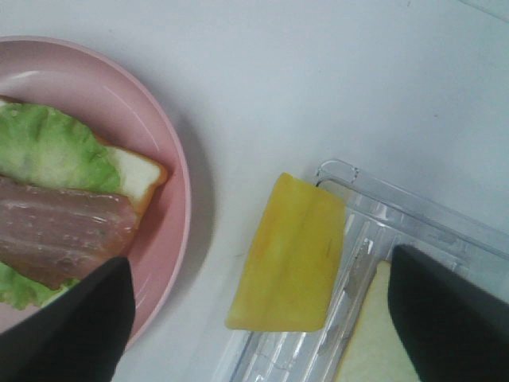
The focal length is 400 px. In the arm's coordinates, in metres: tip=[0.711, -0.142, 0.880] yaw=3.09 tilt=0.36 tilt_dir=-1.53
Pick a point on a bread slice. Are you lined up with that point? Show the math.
Bread slice: at (141, 174)
Spot straight below the gripper: (256, 236)
Error right in the picture: about -0.068 m
Error up in the picture: about 0.032 m
Picture right, in the arm's axes = (cos(yaw), sin(yaw)) = (cos(3.09), sin(3.09)) = (-0.999, 0.052)
Picture up, in the arm's axes = (-sin(yaw), cos(yaw)) = (-0.052, -0.999)
Move = error right * picture right + error up * picture up = -0.068 * (-0.999, 0.052) + 0.032 * (-0.052, -0.999) = (0.066, -0.036) m
New position = tip + move = (0.711, -0.142) + (0.066, -0.036) = (0.777, -0.178) m
Length of the move = sqrt(0.066^2 + (-0.036)^2) = 0.075 m
Lined up (within 0.02 m)? 0.075 >= 0.02, so no
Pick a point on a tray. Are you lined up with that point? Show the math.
Tray: at (387, 216)
Spot straight below the gripper: (256, 236)
Error right in the picture: about 0.087 m
Error up in the picture: about 0.005 m
Picture right, in the arm's axes = (cos(yaw), sin(yaw)) = (cos(3.09), sin(3.09)) = (-0.999, 0.052)
Picture up, in the arm's axes = (-sin(yaw), cos(yaw)) = (-0.052, -0.999)
Move = error right * picture right + error up * picture up = 0.087 * (-0.999, 0.052) + 0.005 * (-0.052, -0.999) = (-0.087, 0.000) m
New position = tip + move = (0.711, -0.142) + (-0.087, 0.000) = (0.624, -0.142) m
Length of the move = sqrt((-0.087)^2 + 0.000^2) = 0.087 m
Lined up (within 0.02 m)? 0.087 >= 0.02, so no
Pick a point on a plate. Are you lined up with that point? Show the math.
Plate: at (57, 73)
Spot straight below the gripper: (256, 236)
Error right in the picture: about -0.124 m
Error up in the picture: about 0.095 m
Picture right, in the arm's axes = (cos(yaw), sin(yaw)) = (cos(3.09), sin(3.09)) = (-0.999, 0.052)
Picture up, in the arm's axes = (-sin(yaw), cos(yaw)) = (-0.052, -0.999)
Move = error right * picture right + error up * picture up = -0.124 * (-0.999, 0.052) + 0.095 * (-0.052, -0.999) = (0.119, -0.101) m
New position = tip + move = (0.711, -0.142) + (0.119, -0.101) = (0.830, -0.243) m
Length of the move = sqrt(0.119^2 + (-0.101)^2) = 0.156 m
Lined up (within 0.02 m)? 0.156 >= 0.02, so no
